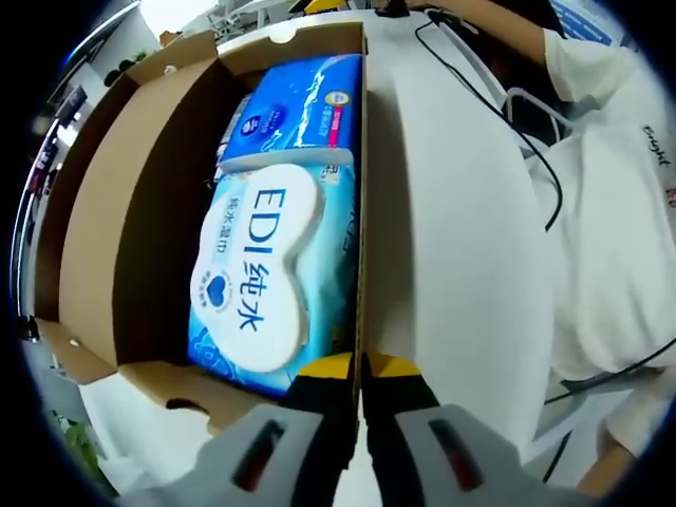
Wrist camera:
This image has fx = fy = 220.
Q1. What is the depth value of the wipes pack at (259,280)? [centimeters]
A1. about 10.0 centimeters

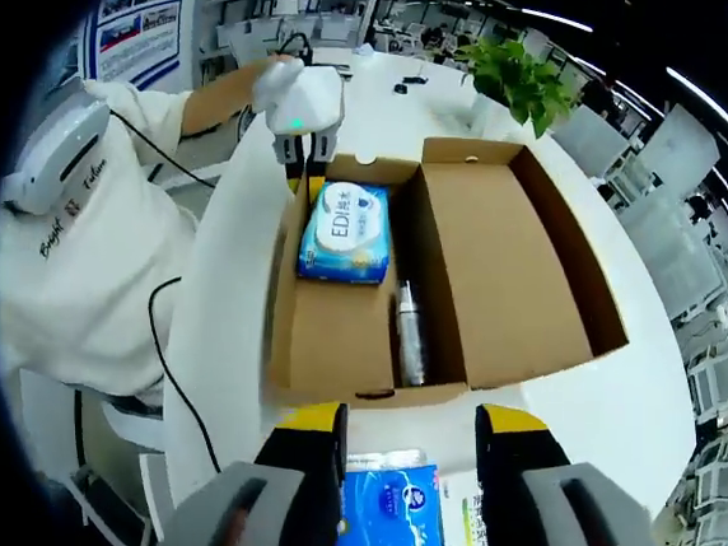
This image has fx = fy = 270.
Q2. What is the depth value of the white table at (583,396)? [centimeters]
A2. about 27.1 centimeters

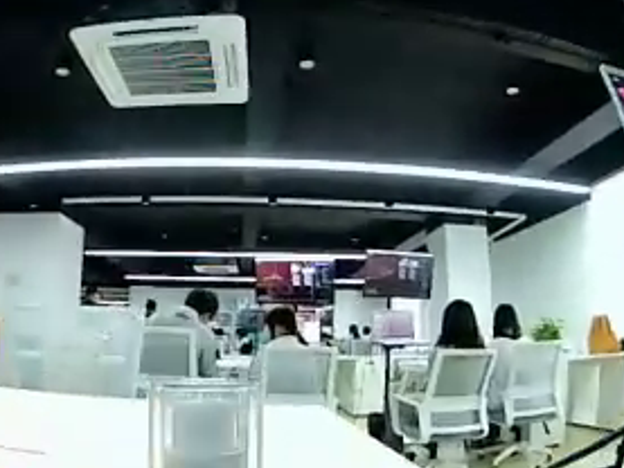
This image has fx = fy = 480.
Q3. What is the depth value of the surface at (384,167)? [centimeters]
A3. about 434.7 centimeters

